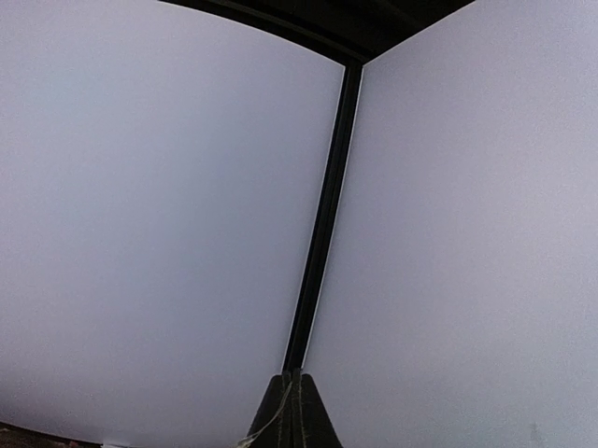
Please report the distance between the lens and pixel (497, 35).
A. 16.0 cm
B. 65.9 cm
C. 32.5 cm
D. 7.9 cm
C.
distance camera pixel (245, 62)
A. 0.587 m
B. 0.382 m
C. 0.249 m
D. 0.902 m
A.
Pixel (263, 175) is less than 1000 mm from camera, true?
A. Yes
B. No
A.
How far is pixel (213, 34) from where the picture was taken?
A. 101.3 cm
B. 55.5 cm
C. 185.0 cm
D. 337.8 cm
B.
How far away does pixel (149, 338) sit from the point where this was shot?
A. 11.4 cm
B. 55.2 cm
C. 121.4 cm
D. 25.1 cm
B.
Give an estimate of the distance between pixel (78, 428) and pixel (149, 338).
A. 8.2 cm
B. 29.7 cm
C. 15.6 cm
B.
